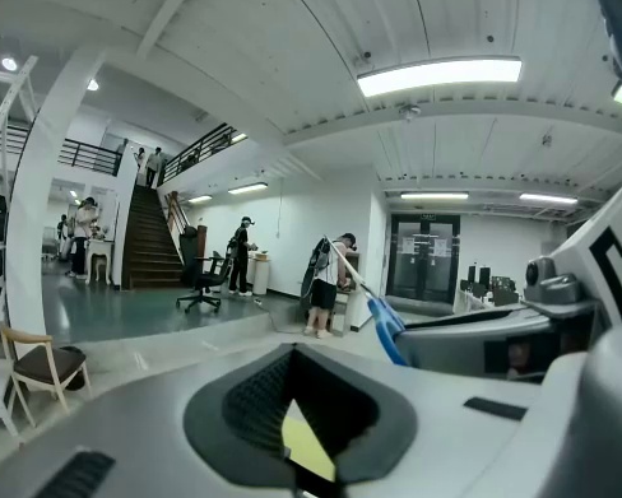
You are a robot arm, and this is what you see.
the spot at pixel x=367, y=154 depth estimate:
2.74 m
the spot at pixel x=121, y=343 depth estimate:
1.01 m
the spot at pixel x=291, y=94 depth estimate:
1.66 m
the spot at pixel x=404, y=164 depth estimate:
2.87 m
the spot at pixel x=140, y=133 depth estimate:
4.04 m
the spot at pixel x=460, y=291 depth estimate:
4.04 m
